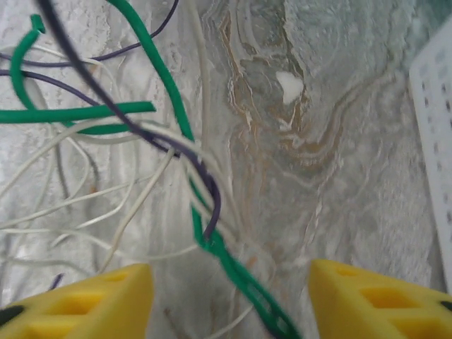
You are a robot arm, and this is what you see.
Along the approach vector, what's the offset from the TCP to the white basket near (431, 70)? Measure in millimeters. 109
to point at the white basket near (431, 70) how must the gripper move in left right and up down
Measure in millimeters. Count right and up as positive. [126, 55]
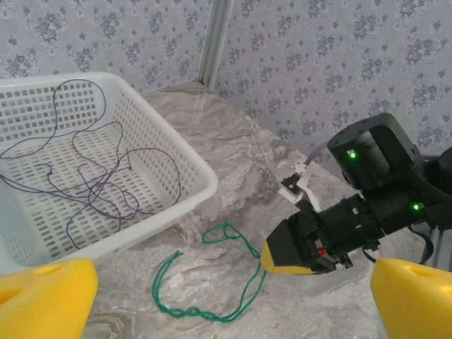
Along the approach vector, what's the offset from the TCP to the white basket near (35, 234)? Measure in millimeters. 225
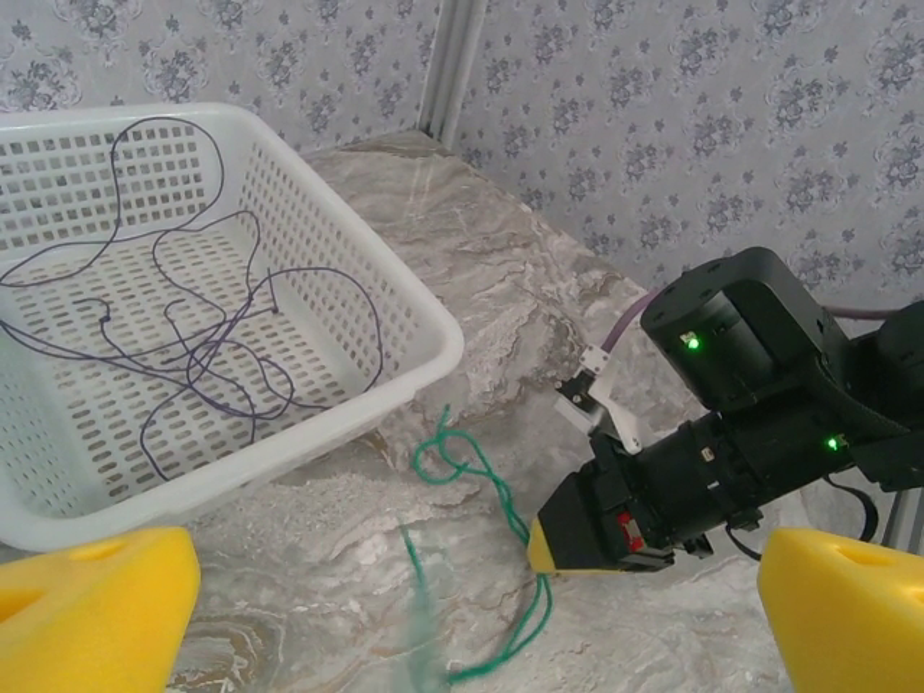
Along the approach vector, what's the offset from the TCP to the white basket near (78, 480)? Measure in millimeters. 204
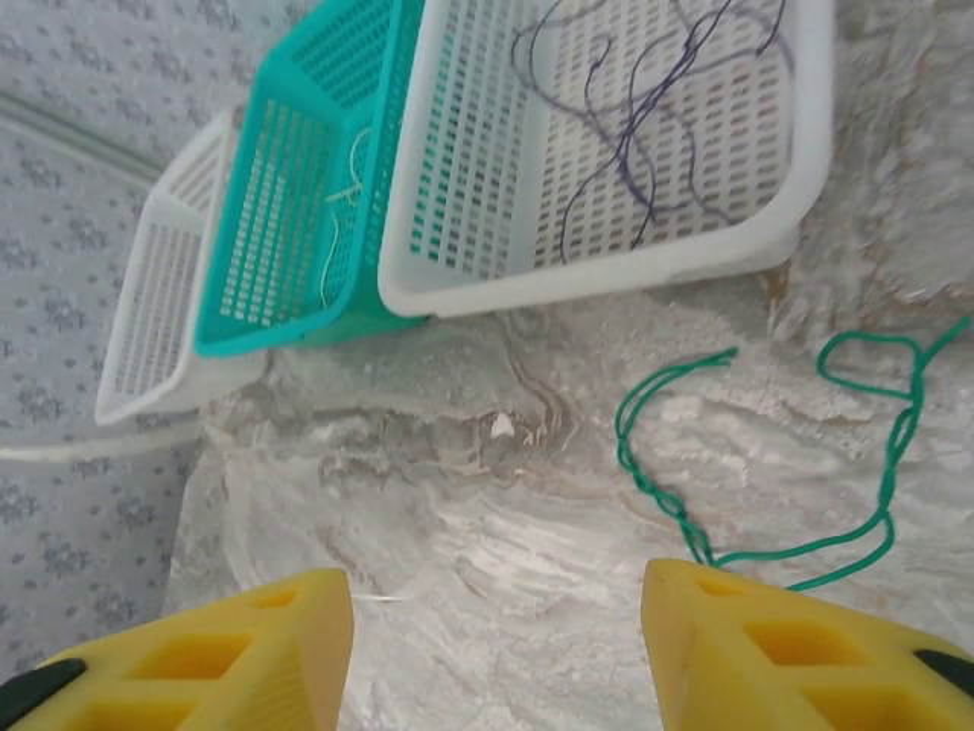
Along the approach vector, what's the offset from the TCP to the white basket near (492, 163)? Measure in millimeters. 395
